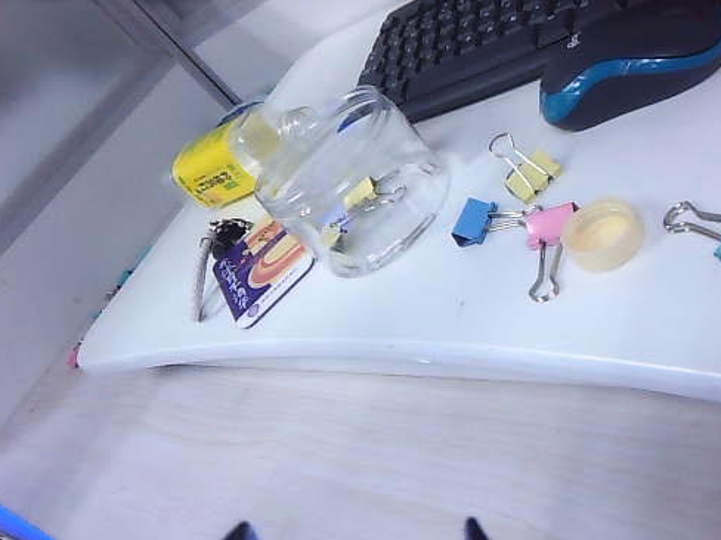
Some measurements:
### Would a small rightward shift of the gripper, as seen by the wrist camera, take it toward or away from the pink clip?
toward

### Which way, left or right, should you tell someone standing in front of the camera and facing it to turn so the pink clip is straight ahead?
left

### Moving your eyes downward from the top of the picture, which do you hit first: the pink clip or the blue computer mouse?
the blue computer mouse

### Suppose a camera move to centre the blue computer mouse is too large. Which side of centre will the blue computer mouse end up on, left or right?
left

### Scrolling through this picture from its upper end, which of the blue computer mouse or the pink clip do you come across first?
the blue computer mouse

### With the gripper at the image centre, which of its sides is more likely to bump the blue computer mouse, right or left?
right

